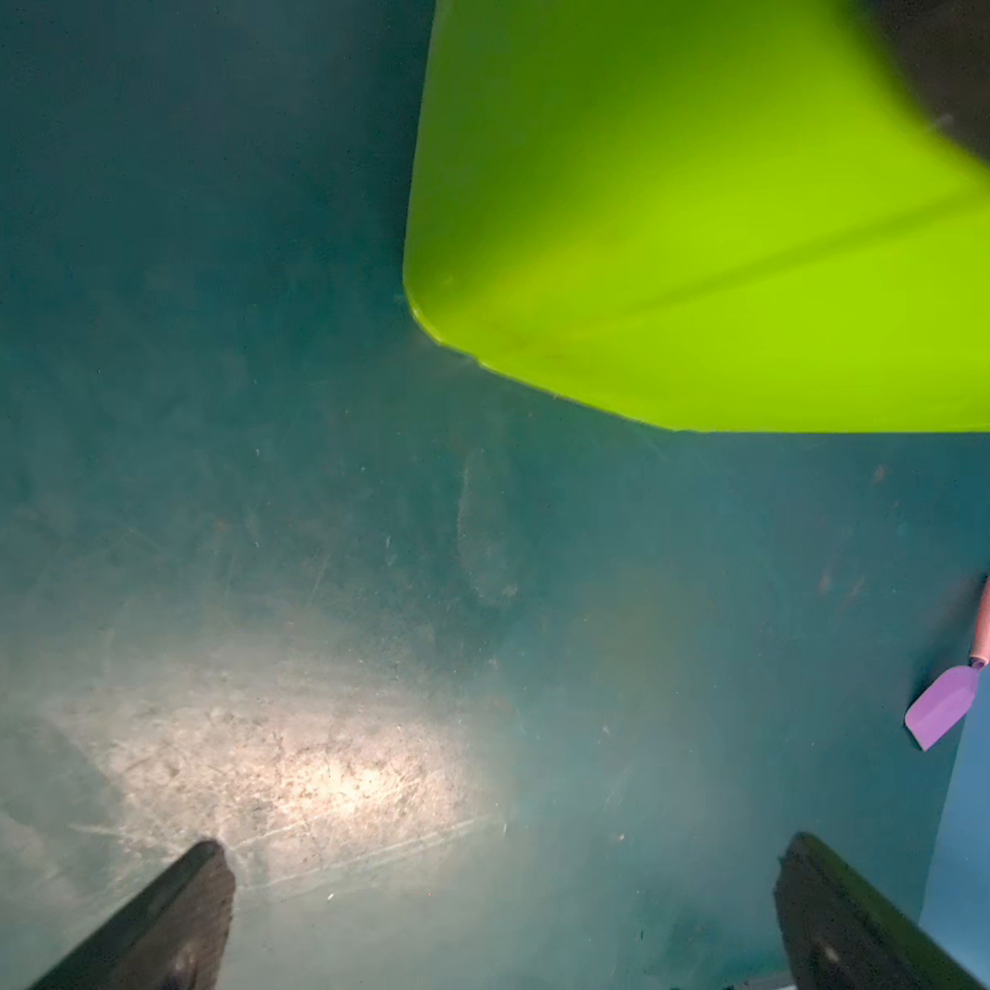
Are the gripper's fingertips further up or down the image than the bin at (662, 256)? The gripper's fingertips are further down in the image.
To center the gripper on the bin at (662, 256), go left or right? My answer: right.
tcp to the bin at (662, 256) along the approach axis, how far About 94 millimeters, forward only.
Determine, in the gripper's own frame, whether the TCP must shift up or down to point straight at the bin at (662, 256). It's up.
